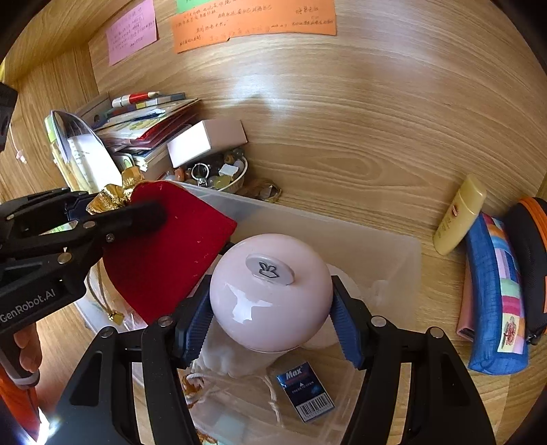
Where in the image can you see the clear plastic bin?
(386, 249)

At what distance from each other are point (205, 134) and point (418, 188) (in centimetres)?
25.2

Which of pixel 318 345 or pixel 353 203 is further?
pixel 353 203

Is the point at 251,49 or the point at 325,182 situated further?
the point at 325,182

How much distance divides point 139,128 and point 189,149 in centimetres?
6.7

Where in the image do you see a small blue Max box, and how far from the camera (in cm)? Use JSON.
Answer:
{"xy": [305, 390], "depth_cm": 12.0}

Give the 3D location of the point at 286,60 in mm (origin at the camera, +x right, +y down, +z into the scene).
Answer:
(17, -176, 171)

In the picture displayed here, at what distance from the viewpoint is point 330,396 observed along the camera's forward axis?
0.404 ft

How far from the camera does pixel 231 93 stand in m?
0.221

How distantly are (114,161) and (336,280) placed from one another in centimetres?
28.2

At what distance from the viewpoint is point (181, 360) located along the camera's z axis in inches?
2.47

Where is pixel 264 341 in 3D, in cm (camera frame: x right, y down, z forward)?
(-0.2, 4.9, 8.2)

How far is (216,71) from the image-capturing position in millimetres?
203

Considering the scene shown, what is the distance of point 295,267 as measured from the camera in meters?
0.092

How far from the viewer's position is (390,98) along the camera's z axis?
0.158 metres

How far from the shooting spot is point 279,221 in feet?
0.564

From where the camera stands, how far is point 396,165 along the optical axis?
20.4 cm

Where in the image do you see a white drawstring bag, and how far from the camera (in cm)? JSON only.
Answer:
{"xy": [222, 359], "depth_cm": 10.7}

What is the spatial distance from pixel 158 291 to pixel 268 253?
6.5 cm

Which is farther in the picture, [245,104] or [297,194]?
[297,194]
